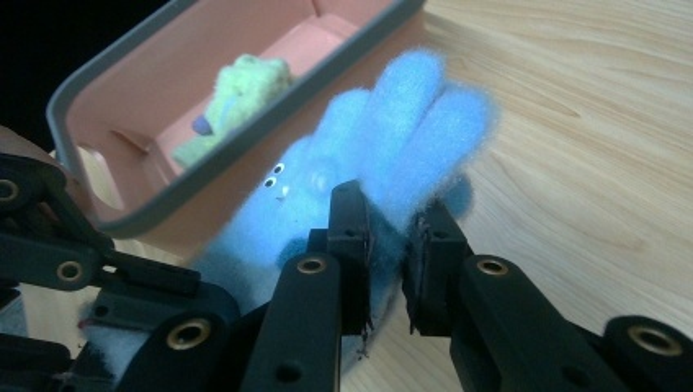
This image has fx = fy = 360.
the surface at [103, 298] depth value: 0.086 m
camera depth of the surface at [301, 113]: 0.218 m
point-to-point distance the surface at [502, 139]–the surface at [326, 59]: 0.133 m
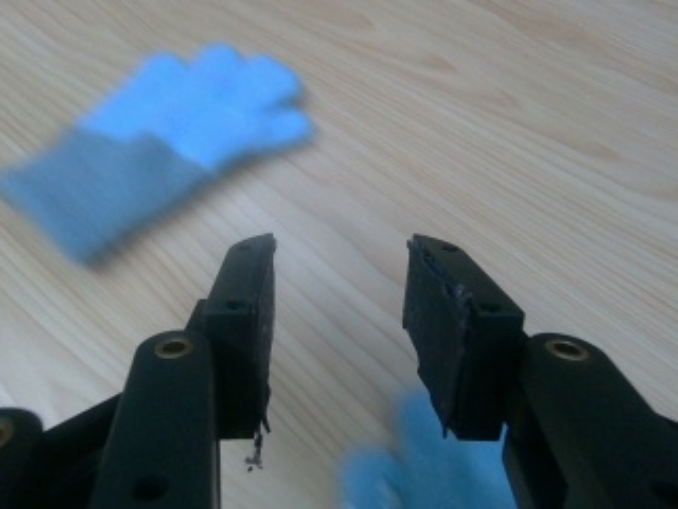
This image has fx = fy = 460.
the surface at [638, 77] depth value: 0.242 m
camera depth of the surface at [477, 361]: 0.073 m
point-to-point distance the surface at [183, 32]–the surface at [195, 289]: 0.146 m
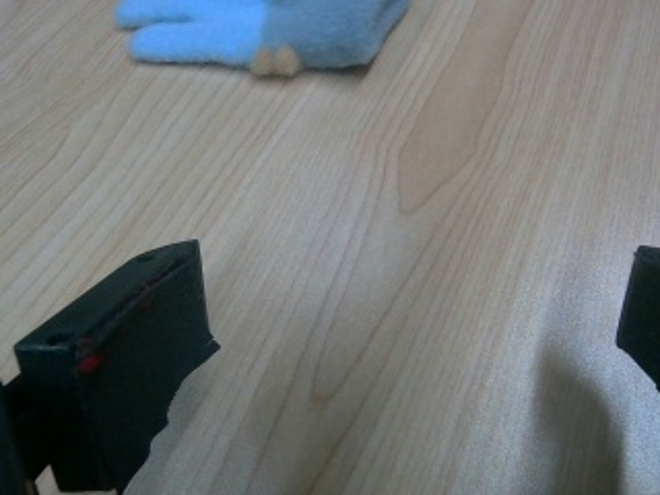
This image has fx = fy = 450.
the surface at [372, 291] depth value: 0.122 m
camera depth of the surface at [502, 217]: 0.127 m
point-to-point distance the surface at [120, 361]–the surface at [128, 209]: 0.094 m
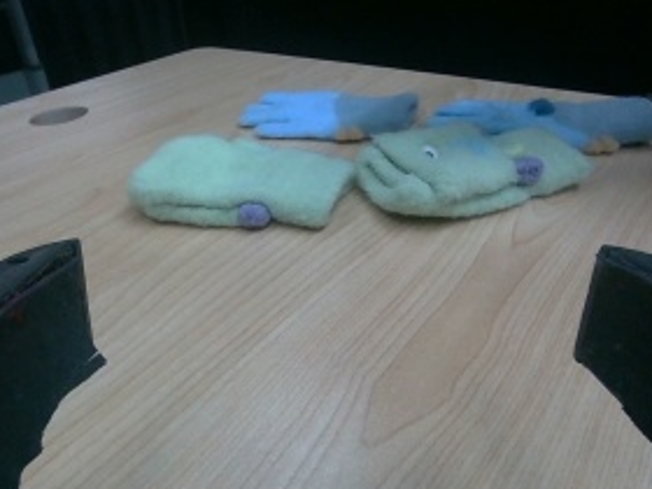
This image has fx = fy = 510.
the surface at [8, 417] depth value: 0.065 m
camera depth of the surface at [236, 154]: 0.284 m
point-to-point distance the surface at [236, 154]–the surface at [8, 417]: 0.231 m
